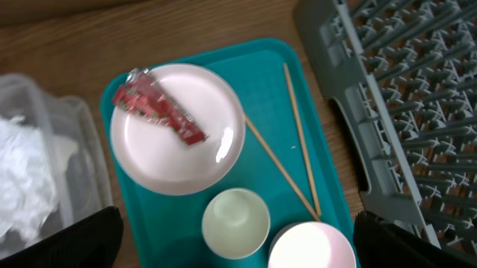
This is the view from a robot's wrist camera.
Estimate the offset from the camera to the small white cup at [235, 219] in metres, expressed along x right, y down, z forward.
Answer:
(-0.005, 0.123, 0.350)
